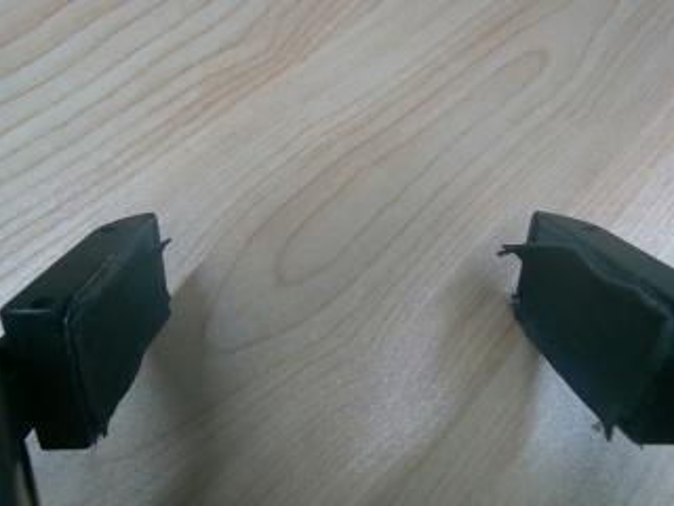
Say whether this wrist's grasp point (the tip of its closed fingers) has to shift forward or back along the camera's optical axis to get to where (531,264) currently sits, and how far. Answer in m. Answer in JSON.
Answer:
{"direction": "back", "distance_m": 0.025}

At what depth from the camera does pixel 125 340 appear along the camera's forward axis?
0.073 metres

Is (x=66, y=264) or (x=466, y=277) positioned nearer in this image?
(x=66, y=264)

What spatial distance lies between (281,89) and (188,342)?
0.242 ft

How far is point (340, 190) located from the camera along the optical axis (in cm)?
11.5

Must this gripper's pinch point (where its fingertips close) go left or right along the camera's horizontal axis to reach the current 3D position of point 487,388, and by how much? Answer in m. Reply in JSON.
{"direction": "right", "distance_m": 0.028}

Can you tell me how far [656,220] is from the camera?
11.8 centimetres

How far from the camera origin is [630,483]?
9.4cm

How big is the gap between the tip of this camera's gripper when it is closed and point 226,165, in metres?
0.044

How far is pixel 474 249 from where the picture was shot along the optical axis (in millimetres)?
112

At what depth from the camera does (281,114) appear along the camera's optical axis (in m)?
0.124

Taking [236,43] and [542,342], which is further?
[236,43]

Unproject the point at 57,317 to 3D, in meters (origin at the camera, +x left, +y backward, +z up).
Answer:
(0.038, -0.059, -0.009)

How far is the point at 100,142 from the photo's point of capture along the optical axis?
0.117 m

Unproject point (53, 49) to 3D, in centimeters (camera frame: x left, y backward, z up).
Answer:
(8.4, -12.9, 6.0)

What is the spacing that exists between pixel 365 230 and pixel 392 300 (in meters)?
0.018

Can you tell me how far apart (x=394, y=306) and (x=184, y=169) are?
0.207 ft

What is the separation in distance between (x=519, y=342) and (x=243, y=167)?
7.8 centimetres

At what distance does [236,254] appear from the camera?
0.107 m

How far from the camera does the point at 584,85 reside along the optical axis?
135 millimetres

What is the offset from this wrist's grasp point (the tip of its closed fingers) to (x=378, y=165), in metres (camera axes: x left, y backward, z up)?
(-0.007, -0.006, 0.029)

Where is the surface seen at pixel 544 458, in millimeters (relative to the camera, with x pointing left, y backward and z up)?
(-42, -95, -42)

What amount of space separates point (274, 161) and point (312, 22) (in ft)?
0.170

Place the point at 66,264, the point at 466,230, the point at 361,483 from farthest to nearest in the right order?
the point at 466,230 > the point at 361,483 > the point at 66,264

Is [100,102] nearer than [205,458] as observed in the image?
No

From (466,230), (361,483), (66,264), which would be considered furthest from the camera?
(466,230)
